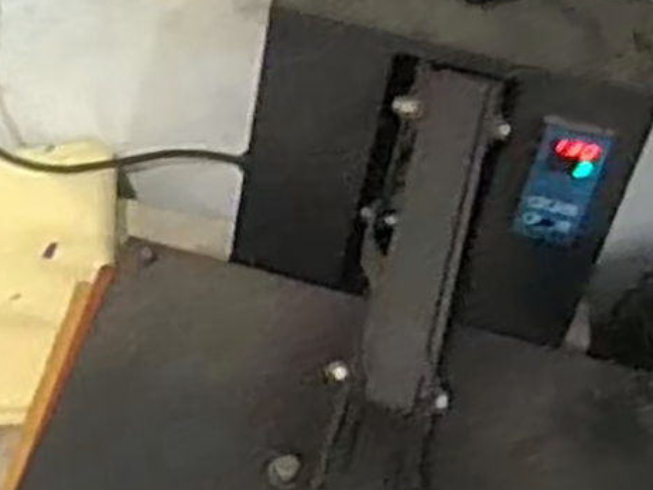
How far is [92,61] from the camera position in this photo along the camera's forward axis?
0.933m

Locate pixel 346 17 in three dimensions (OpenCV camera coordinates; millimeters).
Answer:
(13, -149, 720)

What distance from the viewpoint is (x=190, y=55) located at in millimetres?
917

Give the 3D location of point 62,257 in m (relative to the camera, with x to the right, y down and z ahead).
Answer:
(-0.219, 0.011, 0.905)

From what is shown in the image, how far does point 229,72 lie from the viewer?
93.4 cm

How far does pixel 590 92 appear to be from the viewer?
0.723 metres

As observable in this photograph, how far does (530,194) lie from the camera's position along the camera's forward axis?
0.771 metres

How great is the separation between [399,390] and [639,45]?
29.2 cm

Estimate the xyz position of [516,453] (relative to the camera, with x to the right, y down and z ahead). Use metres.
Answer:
(0.109, 0.120, 0.663)

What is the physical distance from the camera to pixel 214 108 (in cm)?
97.9

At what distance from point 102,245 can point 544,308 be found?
36.1 cm

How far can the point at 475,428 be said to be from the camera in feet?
2.168

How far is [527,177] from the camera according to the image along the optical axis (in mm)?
766

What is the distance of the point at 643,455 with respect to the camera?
70.3 centimetres
